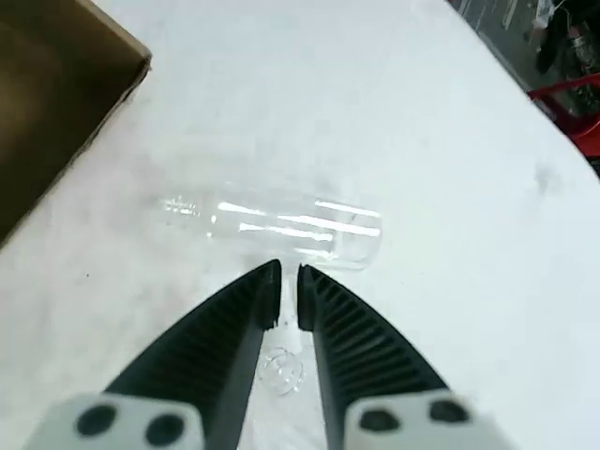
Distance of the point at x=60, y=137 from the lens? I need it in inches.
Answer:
Depth: 8.3 inches.
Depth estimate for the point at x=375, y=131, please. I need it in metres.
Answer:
About 0.310 metres from the camera.
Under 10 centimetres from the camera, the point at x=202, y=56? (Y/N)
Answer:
N
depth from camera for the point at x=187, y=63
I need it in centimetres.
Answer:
It's about 24.3 centimetres away.
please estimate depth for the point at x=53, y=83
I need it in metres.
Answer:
Looks like 0.212 metres.
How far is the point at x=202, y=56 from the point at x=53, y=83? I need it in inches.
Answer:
I get 3.1 inches.
